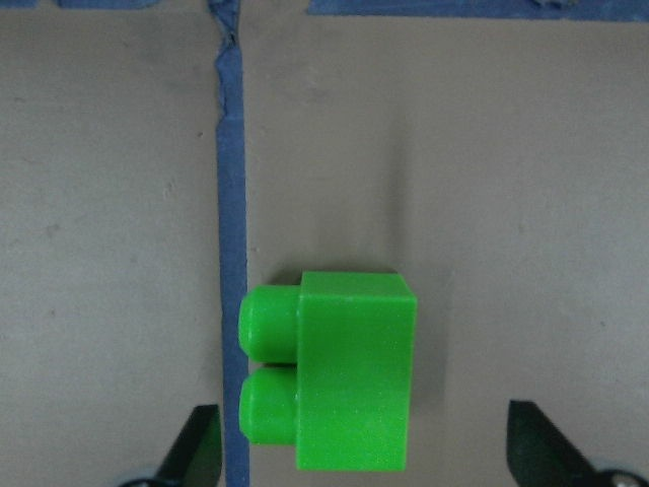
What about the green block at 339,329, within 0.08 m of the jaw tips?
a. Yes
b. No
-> a
